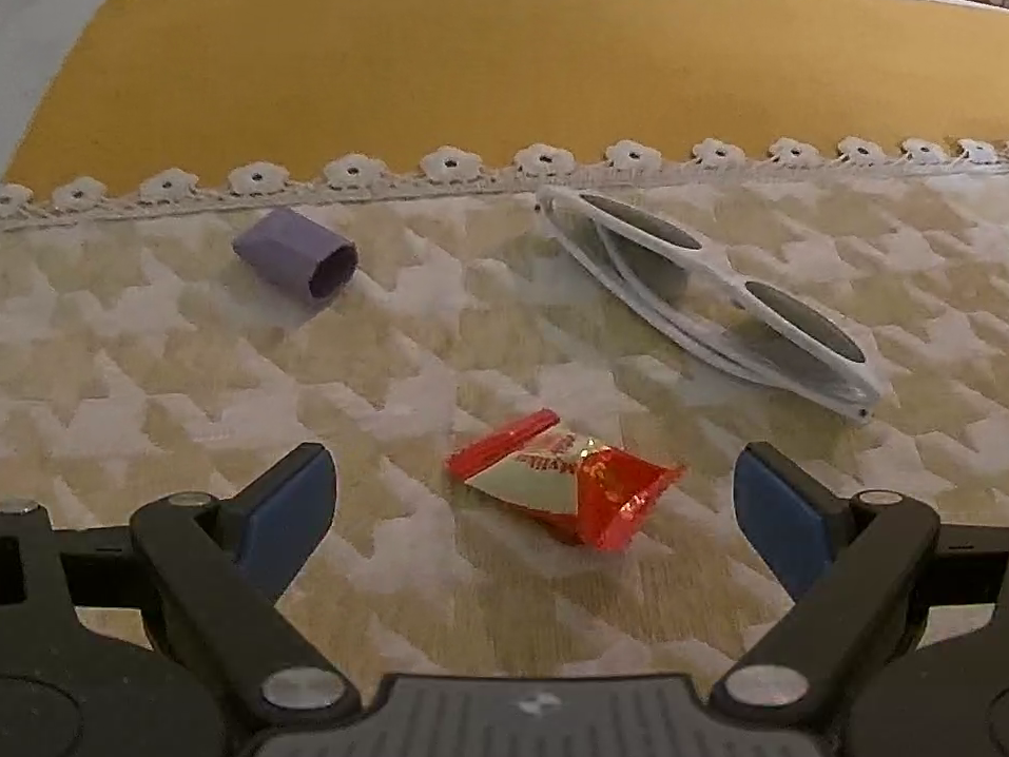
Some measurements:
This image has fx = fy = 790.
**Question:** gripper aperture needed for the small purple tube?
**Answer:** 22 millimetres

**Question:** Which one is farther, camera-wise: the red snack packet or the small purple tube?
**Answer:** the small purple tube

